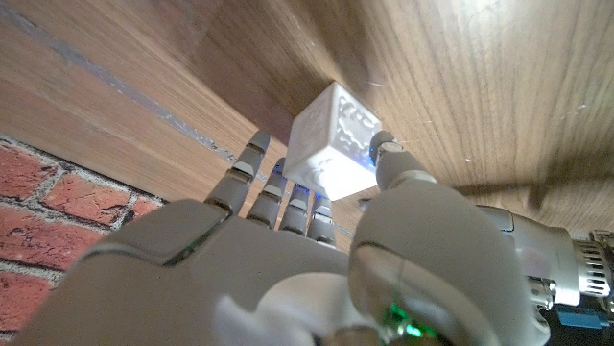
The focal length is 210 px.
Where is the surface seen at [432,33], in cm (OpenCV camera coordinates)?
(6.6, -7.4, 11.6)

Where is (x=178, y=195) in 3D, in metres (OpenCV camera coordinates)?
(-0.245, 0.026, 0.395)

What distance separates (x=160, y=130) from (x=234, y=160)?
3.12 inches

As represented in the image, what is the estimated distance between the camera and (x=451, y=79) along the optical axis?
136mm

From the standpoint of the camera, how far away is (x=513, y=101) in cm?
14.3

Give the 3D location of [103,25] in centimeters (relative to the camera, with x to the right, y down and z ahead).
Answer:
(-13.5, -9.2, 13.8)

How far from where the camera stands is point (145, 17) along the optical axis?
0.130 m

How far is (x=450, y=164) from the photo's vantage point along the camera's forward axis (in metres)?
0.210

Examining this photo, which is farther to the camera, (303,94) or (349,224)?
(349,224)

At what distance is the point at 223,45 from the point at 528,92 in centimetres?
19.9

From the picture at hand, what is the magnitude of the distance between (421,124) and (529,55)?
6.6 centimetres

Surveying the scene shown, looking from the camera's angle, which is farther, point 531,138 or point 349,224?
point 349,224

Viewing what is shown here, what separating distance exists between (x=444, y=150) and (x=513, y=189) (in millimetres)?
111

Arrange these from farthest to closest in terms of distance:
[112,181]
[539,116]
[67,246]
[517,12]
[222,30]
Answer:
[112,181] > [67,246] > [539,116] > [222,30] > [517,12]

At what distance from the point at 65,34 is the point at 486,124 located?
30.8cm

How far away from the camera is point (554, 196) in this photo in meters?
0.232

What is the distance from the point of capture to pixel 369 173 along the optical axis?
136 mm

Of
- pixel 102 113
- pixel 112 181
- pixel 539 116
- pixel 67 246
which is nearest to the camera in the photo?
pixel 539 116

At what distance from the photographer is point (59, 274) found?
0.307 metres

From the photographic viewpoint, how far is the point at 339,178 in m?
0.142

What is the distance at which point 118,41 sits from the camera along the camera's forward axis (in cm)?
14.7

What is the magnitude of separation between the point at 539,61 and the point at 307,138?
13.8cm

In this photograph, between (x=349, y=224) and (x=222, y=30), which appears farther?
(x=349, y=224)
